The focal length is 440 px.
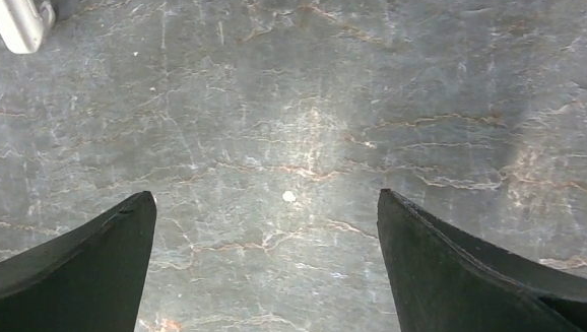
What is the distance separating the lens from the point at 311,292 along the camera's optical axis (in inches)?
10.10

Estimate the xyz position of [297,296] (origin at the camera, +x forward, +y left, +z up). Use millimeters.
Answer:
(260, -2, -77)

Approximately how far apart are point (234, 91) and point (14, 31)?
0.144 metres

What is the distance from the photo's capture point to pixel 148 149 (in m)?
0.285

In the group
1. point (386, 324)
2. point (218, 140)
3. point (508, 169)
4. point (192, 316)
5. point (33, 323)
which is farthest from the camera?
point (192, 316)

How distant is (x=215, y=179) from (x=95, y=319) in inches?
6.82

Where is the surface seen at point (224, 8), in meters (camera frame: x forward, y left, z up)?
(0.248, 0.040, 0.091)

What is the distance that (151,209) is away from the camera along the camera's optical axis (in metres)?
0.143

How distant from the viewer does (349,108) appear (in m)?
0.231

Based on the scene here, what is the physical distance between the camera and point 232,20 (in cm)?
24.7

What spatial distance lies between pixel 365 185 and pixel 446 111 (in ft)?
0.181

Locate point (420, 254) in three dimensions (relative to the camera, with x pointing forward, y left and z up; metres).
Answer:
(0.110, -0.031, -0.022)

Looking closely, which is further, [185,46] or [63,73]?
[63,73]

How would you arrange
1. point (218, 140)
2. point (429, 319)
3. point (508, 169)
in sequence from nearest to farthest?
1. point (429, 319)
2. point (508, 169)
3. point (218, 140)

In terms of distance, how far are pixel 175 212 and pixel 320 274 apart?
10.3 centimetres

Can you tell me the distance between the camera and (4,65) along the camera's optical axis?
1.071ft

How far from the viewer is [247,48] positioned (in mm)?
247

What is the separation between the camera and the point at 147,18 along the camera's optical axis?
26.9 centimetres

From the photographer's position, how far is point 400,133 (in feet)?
0.732

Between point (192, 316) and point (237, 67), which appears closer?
point (237, 67)

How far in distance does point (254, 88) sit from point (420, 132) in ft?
0.309

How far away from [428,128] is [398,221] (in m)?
0.103

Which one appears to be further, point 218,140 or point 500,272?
point 218,140
